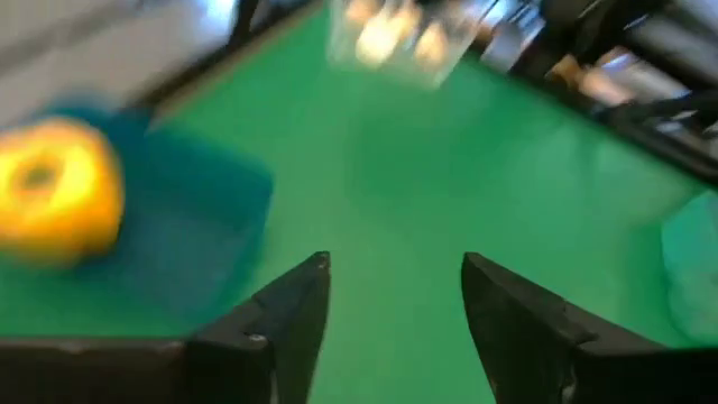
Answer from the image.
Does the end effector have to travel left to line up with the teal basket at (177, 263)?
yes
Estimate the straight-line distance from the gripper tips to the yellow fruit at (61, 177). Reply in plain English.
The yellow fruit at (61, 177) is 253mm away.
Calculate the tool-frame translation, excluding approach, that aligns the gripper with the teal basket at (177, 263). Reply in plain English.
Shift 164mm to the left and 92mm down.
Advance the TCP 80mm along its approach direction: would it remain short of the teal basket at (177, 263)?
yes
